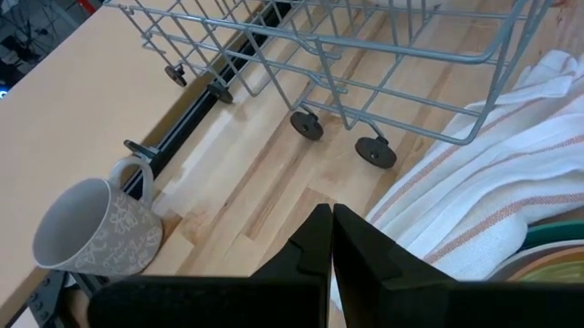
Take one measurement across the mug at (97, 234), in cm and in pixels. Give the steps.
Real size ≈ 10.6 cm
Edges: (97, 179), (97, 274)
Apparent size = 274 - 179 = 95 px
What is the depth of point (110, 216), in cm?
30.4
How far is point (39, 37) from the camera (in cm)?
276.8
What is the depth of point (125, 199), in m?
0.333
